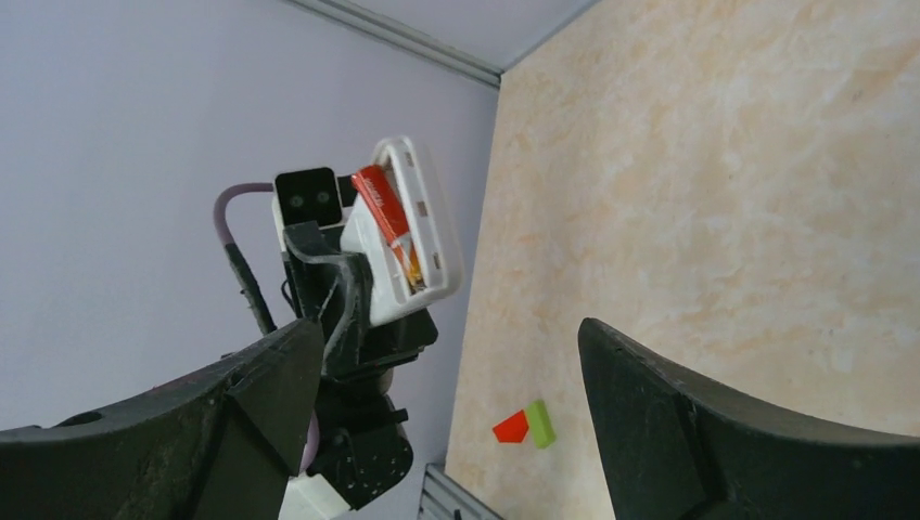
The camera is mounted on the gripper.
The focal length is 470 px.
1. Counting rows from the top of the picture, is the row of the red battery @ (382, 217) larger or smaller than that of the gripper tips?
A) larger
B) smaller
B
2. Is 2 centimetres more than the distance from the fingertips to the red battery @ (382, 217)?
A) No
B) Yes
A
